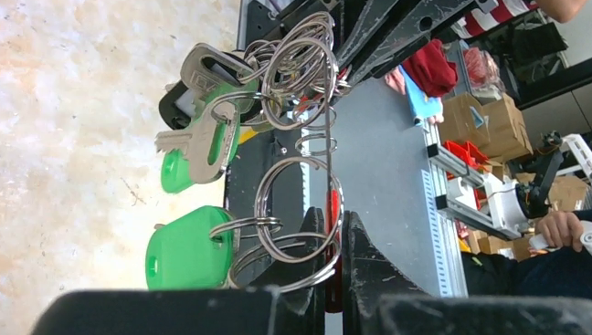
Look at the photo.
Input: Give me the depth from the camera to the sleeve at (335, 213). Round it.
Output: I'd estimate 0.13 metres.
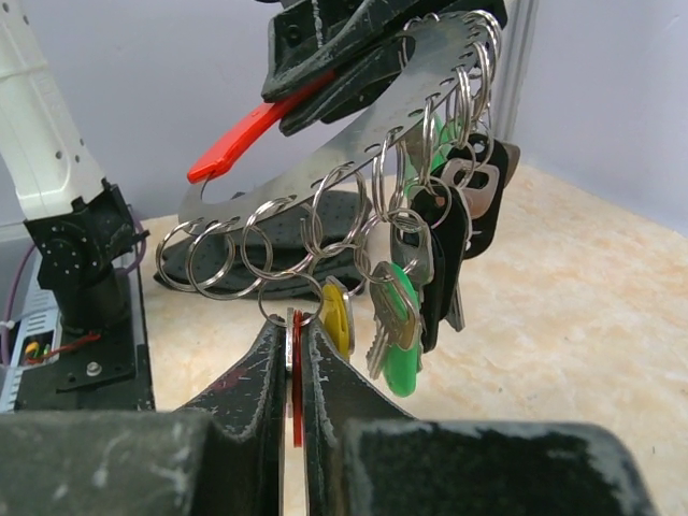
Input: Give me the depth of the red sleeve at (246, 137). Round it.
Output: I'd estimate 0.17 metres.
